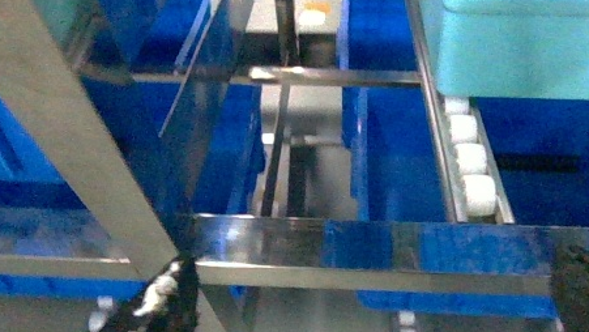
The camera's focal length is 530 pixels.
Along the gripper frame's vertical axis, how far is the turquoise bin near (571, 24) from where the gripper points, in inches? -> You'd move 2.2 inches down.
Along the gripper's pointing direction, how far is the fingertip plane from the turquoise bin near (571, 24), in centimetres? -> Roughly 32.9 centimetres.
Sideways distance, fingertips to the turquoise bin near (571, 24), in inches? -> Best guess: 7.2 inches right.
